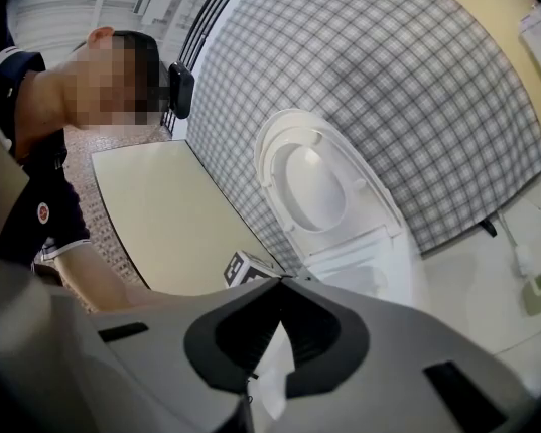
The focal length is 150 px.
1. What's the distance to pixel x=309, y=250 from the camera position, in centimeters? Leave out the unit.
55.7
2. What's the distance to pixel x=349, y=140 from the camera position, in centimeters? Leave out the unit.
53.1
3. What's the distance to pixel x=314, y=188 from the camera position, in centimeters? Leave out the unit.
50.9
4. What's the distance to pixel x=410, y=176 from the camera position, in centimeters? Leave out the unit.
46.0
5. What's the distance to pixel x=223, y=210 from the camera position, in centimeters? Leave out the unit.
124.4
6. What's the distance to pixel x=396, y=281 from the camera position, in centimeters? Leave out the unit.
24.6
